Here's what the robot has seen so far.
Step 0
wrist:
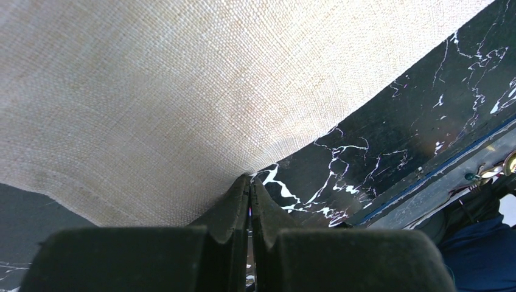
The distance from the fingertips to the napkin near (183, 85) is 75 mm.
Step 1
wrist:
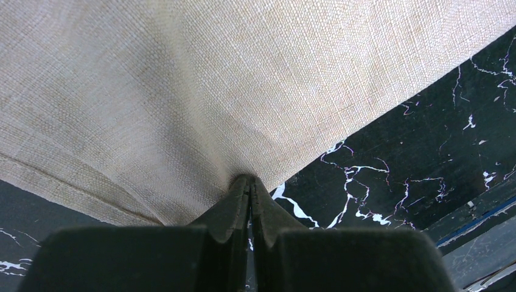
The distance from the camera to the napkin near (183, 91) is 101 mm.
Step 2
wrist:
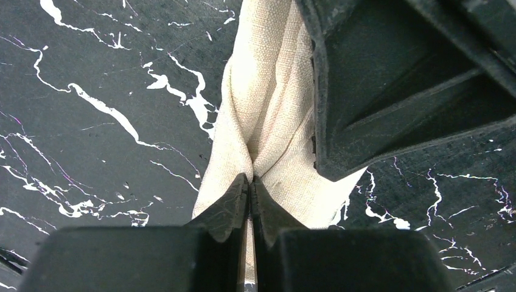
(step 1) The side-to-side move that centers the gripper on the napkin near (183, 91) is 24 mm left.
